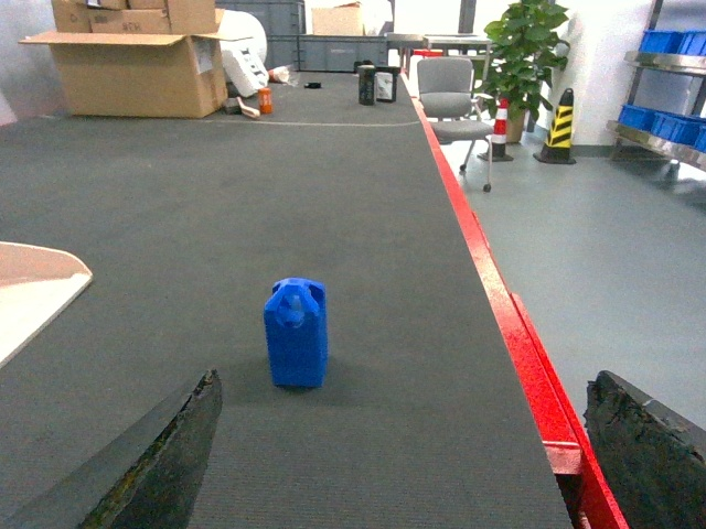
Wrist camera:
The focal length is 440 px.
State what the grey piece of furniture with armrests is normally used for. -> Sitting on
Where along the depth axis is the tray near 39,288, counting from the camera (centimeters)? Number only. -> 54.2
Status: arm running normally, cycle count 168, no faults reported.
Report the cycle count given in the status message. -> The cycle count is 168.
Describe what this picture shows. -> A small blue object stands on a long dark table with a red edge, with cardboard boxes, a chair, a plant and shelves in the background.
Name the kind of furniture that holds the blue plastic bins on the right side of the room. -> Metal shelves
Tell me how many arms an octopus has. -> An octopus has eight arms.
